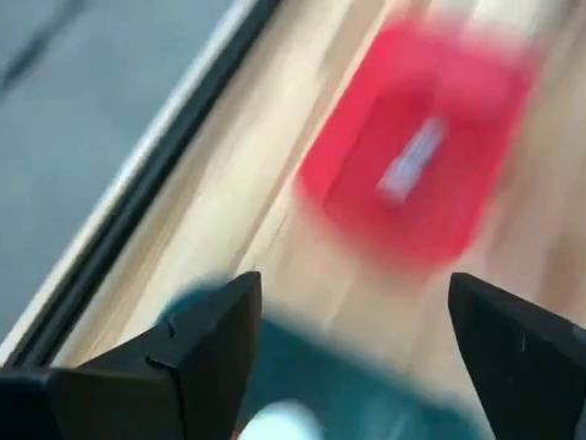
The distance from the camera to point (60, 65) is 150.3 cm.
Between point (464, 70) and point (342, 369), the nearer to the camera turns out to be point (342, 369).
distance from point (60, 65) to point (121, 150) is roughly 46.8 cm
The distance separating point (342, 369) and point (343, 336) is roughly 2.4 cm.
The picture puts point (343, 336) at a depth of 30.2 cm.
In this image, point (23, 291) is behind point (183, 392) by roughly 114.5 cm.
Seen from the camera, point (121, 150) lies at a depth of 133.9 cm.
